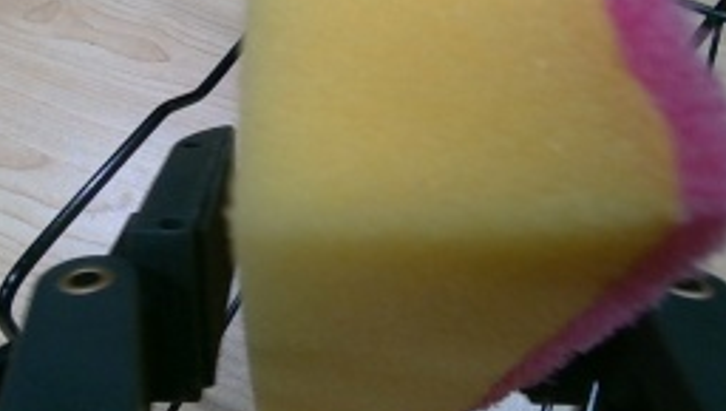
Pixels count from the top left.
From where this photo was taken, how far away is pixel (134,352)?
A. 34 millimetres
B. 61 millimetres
B
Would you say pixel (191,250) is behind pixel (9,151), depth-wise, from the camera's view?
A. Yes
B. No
B
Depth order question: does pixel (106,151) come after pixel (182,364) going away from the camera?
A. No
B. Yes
B
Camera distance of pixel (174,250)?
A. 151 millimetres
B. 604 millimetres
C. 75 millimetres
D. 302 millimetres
C
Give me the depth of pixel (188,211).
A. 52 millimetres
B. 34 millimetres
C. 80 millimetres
C
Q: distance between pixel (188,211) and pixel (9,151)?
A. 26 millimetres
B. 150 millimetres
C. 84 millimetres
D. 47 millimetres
B
